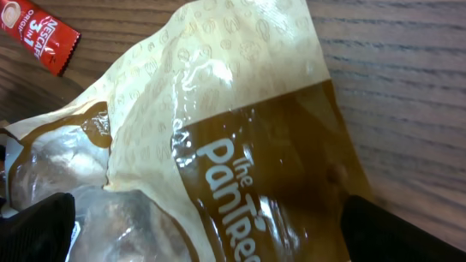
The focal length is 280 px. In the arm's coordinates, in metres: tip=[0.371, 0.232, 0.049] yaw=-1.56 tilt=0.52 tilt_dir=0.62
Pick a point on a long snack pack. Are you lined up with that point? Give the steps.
Long snack pack: at (204, 132)
Where the gripper would land: (223, 193)
Gap right in the image ≈ -0.009 m
Gap up in the image ≈ 0.024 m
Image right, in the arm's axes = (cos(yaw), sin(yaw)) = (cos(-1.56), sin(-1.56)) = (0.011, -1.000)
Image up, in the arm's axes = (-sin(yaw), cos(yaw)) = (1.000, 0.011)
Move = gap right × image right + gap up × image up = -0.009 × (0.011, -1.000) + 0.024 × (1.000, 0.011) = (0.024, 0.009) m
New position = tip + move = (0.371, 0.232) + (0.024, 0.009) = (0.395, 0.241) m
Distance to move = √(0.024² + 0.009²) = 0.026 m
Lined up (within 0.02 m)? 0.026 ≥ 0.02, so no
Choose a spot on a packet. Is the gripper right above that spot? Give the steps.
Packet: at (47, 38)
Where the gripper would land: (223, 193)
Gap right in the image ≈ -0.133 m
Gap up in the image ≈ 0.079 m
Image right, in the arm's axes = (cos(yaw), sin(yaw)) = (cos(-1.56), sin(-1.56)) = (0.011, -1.000)
Image up, in the arm's axes = (-sin(yaw), cos(yaw)) = (1.000, 0.011)
Move = gap right × image right + gap up × image up = -0.133 × (0.011, -1.000) + 0.079 × (1.000, 0.011) = (0.078, 0.134) m
New position = tip + move = (0.371, 0.232) + (0.078, 0.134) = (0.449, 0.366) m
Distance to move = √(0.078² + 0.134²) = 0.155 m
Lined up (within 0.02 m)? 0.155 ≥ 0.02, so no
